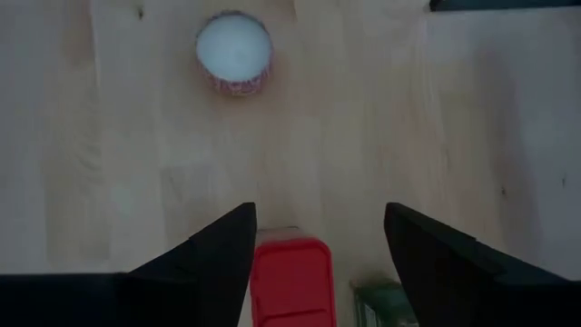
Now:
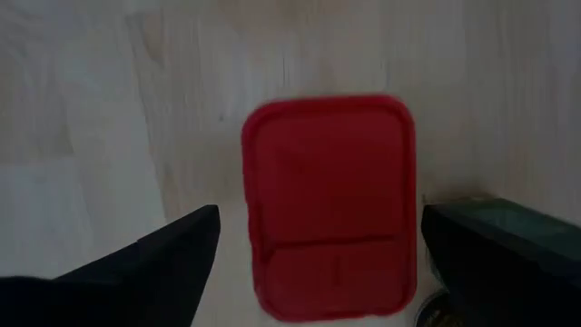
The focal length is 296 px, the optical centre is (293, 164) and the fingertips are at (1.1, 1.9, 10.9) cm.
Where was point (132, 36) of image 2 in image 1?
[163, 182]
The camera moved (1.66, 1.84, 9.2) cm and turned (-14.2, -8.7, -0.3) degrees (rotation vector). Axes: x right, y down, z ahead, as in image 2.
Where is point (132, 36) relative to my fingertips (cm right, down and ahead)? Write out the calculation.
Same point in image 1: (163, 182)
Lens distortion: small
With the camera's turn undone = (163, 182) rotated by (14.2, 8.7, 0.3) degrees = (212, 108)
Shift in x = 212 - 132 = 80 px
Pixels from centre = 212 - 293 = -81 px
Depth = (focal length × move right - pixels from centre × move ahead) / shift = (296 × 1.66 - (-81) × 9.2) / 80 = (491.36 - (-745.2)) / 80 = 1236.56 / 80 = 15.5 cm
Right of the camera ≈ -8.6 cm
Down from the camera ≈ -6.8 cm
Offset = (right, down, depth) - fingertips = (-8.6, -6.8, 15.5) - (1.1, 1.9, 10.9) = (-9.7, -8.7, 4.6) cm
Between the fingers? no
